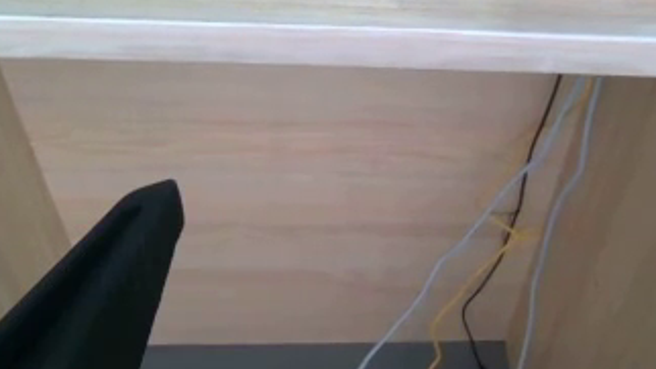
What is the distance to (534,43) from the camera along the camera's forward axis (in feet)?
0.928

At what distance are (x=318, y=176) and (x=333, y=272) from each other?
0.211 meters

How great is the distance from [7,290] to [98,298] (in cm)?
84.6

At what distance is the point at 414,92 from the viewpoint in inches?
33.68

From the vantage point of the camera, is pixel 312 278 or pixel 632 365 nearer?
pixel 632 365

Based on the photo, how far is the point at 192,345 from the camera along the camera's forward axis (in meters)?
1.216

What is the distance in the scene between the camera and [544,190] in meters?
0.929

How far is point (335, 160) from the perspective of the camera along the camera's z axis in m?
0.936

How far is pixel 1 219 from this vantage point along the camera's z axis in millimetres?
838

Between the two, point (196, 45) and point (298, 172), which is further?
point (298, 172)

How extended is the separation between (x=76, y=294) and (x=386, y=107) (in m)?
0.787

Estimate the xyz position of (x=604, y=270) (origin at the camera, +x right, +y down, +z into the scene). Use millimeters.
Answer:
(337, 104, 784)

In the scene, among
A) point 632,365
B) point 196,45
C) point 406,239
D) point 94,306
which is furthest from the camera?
point 406,239

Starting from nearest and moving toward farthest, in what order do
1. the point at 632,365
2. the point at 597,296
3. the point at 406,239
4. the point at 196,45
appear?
1. the point at 196,45
2. the point at 632,365
3. the point at 597,296
4. the point at 406,239

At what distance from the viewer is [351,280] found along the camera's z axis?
111.0 centimetres

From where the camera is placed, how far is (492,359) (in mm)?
1176

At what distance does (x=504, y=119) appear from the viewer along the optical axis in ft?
2.879

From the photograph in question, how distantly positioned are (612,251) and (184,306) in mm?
723

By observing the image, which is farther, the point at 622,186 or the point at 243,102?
the point at 243,102

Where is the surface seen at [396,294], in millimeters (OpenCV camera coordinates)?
(117, 190, 1134)

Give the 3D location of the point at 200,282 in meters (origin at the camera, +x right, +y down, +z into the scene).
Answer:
(-0.208, 0.163, 1.119)

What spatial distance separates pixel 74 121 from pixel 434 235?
0.534m

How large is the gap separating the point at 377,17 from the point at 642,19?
11.9 centimetres
